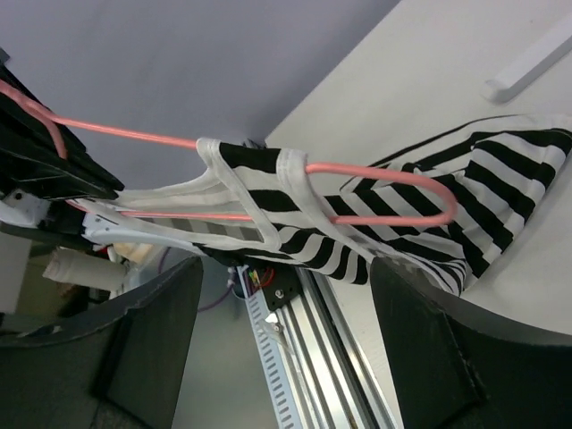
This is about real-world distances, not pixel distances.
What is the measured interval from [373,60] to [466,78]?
0.19 meters

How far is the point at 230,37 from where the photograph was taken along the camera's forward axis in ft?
2.08

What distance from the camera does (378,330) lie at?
1.473 ft

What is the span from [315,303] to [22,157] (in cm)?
39.8

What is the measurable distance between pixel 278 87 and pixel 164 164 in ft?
1.00

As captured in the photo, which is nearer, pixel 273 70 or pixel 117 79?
pixel 117 79

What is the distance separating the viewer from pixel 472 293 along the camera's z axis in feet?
1.29

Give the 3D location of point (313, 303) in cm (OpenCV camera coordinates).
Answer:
(3.6, 12.8, 52.7)

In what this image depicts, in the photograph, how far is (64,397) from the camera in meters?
0.06

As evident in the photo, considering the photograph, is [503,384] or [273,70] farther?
[273,70]

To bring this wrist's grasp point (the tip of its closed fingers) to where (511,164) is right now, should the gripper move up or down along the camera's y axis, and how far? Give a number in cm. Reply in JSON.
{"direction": "up", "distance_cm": 8.0}

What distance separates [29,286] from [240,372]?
7.401 ft

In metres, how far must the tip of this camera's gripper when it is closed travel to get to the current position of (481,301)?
0.33

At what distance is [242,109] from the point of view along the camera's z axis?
2.459 ft

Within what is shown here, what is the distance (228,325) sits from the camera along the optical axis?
25.05 inches

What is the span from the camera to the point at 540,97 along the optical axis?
0.42m

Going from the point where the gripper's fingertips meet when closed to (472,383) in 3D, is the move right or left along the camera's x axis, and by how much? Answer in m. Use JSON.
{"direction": "right", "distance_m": 0.038}

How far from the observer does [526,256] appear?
37.0cm

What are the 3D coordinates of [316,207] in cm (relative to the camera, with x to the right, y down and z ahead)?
(1.3, -0.5, 16.9)

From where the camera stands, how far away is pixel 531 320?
34.9 cm

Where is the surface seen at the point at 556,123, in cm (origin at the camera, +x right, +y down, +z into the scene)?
(30.5, -10.8, 39.5)

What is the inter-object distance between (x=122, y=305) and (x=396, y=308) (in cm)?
8.3

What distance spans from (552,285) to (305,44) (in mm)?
583

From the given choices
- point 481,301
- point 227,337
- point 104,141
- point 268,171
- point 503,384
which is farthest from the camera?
point 104,141

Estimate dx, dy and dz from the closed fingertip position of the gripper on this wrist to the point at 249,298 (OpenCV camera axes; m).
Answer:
(-0.069, 0.124, 0.473)

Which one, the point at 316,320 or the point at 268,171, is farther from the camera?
the point at 316,320

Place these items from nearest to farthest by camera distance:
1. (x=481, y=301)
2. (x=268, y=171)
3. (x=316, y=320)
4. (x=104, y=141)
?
(x=268, y=171) → (x=481, y=301) → (x=316, y=320) → (x=104, y=141)
